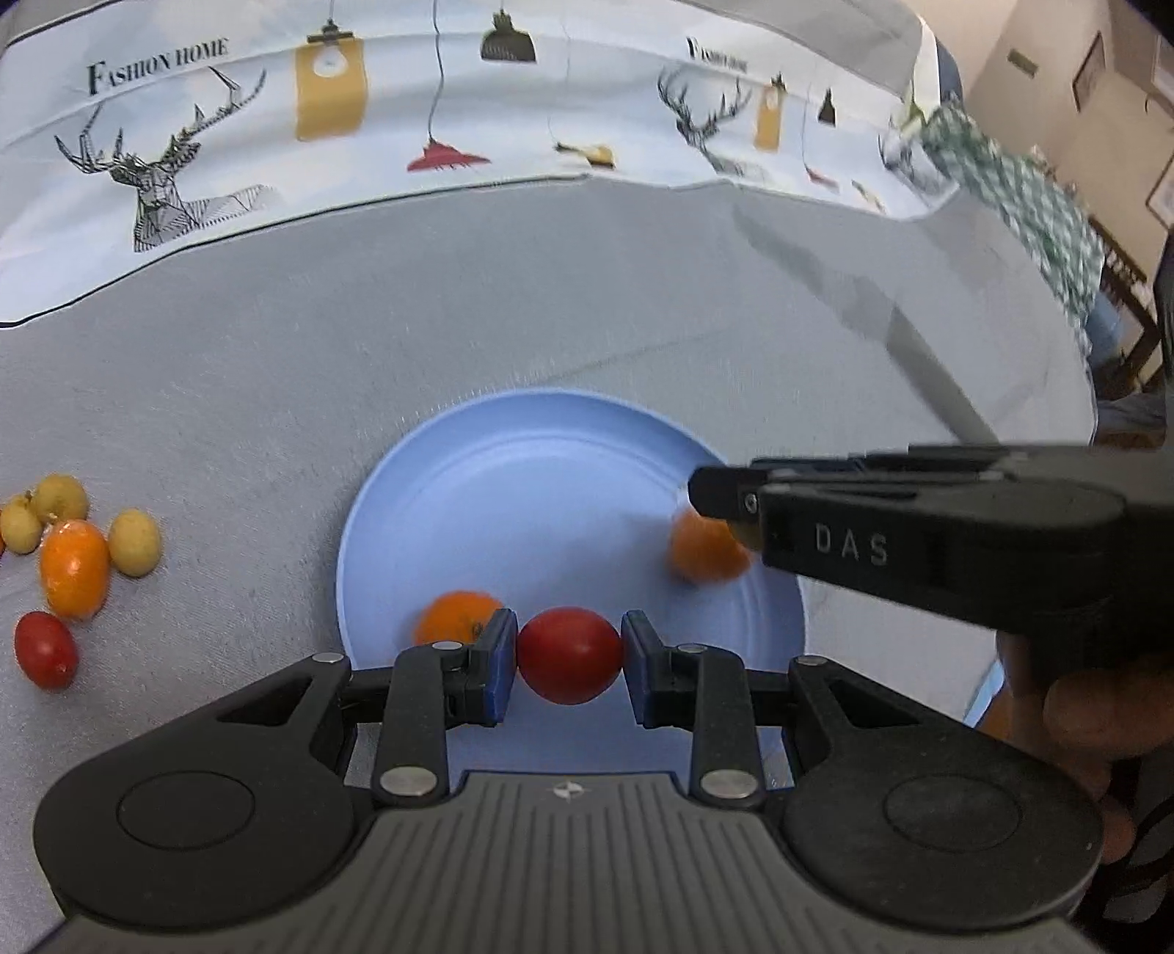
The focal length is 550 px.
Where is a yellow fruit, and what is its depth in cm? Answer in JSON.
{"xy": [136, 544], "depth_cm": 17.2}
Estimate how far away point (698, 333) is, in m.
0.37
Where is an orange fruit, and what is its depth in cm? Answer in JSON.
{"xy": [458, 614], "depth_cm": 18.5}
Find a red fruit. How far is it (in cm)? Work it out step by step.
Position in the image: (569, 650)
Opposite edges: (569, 607), (569, 704)
Span in the image = 704 − 607 = 97 px
Real span ≈ 2.7 cm
Depth = focal length × real span ÷ span in the image = 550 × 2.7 ÷ 97 = 15.3 cm
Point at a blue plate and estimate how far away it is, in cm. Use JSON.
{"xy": [540, 501], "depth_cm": 25.2}
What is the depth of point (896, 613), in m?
0.28
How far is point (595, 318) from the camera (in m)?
0.35
